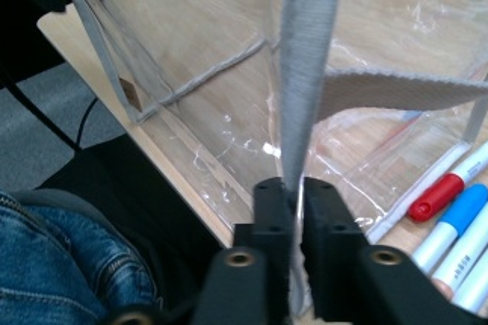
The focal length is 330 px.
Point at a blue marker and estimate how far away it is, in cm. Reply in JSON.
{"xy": [461, 213], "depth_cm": 22.3}
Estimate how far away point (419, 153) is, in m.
0.274
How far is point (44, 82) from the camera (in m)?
1.381
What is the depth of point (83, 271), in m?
0.259
